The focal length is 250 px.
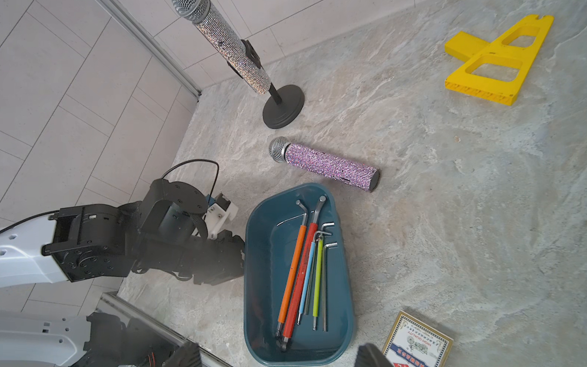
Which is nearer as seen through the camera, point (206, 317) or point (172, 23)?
point (206, 317)

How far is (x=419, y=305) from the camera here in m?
0.33

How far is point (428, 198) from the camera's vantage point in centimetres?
39.2

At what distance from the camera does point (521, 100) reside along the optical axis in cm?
39.4

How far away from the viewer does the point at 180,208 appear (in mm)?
316

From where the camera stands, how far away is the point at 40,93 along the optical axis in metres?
0.62

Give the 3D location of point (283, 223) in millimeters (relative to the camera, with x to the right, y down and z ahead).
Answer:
(-21, 78, 492)

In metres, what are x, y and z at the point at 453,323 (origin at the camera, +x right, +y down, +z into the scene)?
(0.199, 0.164, 0.307)

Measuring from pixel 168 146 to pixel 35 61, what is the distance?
37.4 centimetres

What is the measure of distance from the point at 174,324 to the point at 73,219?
0.35 meters

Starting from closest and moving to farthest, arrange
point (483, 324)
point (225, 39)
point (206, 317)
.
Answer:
point (483, 324) < point (225, 39) < point (206, 317)

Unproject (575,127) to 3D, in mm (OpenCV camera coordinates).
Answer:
(354, -63, 345)

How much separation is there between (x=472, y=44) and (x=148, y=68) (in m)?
0.89

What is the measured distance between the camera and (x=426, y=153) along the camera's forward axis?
42.7cm

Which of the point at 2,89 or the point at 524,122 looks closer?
the point at 524,122

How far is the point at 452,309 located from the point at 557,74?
0.34m

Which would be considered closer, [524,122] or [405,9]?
[524,122]

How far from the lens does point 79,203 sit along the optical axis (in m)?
0.67

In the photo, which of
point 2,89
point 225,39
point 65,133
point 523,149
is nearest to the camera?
point 523,149

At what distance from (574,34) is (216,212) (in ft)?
1.95

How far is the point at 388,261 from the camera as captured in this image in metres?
0.38

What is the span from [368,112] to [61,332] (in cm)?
67.0

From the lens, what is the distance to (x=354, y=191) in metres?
0.46
